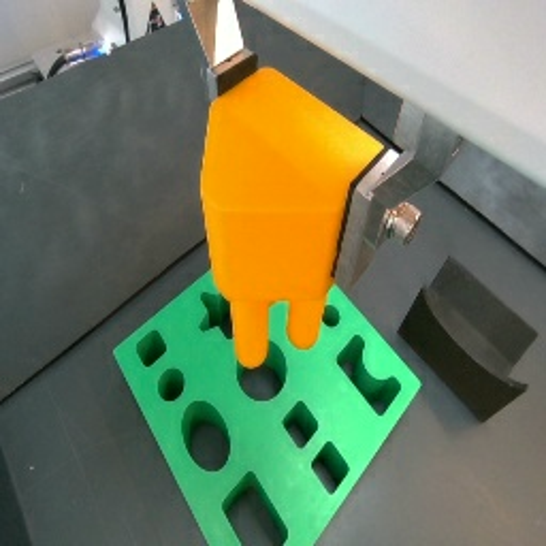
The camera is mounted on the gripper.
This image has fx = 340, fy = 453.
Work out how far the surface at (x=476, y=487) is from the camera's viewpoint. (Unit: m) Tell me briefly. About 0.35 m from the camera.
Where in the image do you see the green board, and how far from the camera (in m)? (x=267, y=416), 0.33 m
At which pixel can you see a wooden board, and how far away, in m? The camera can't see the wooden board from here.
